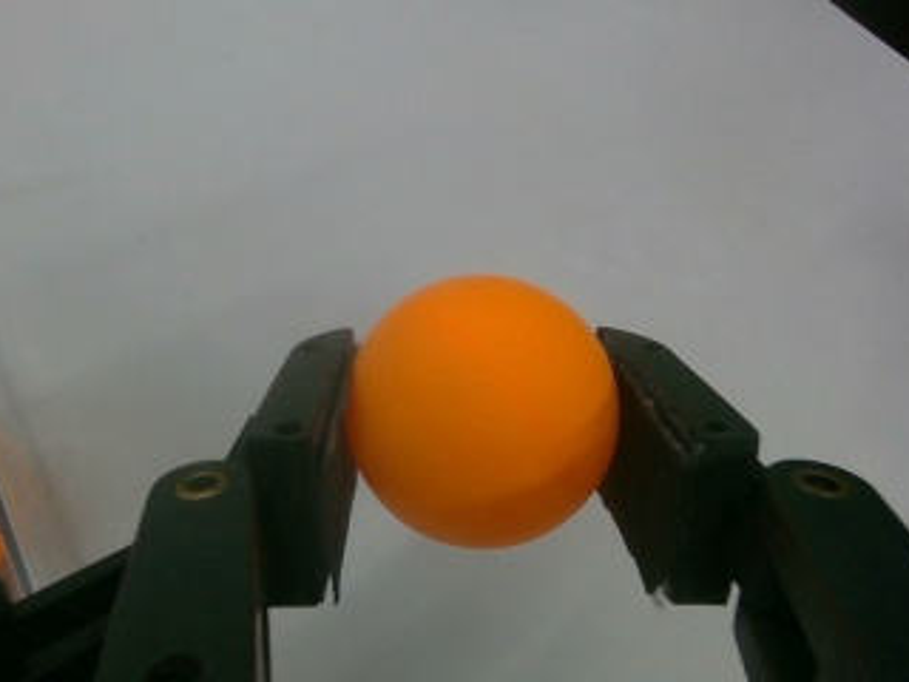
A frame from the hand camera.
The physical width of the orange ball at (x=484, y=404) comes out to 3.6 cm.
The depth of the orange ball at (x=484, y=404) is 6.9 cm.
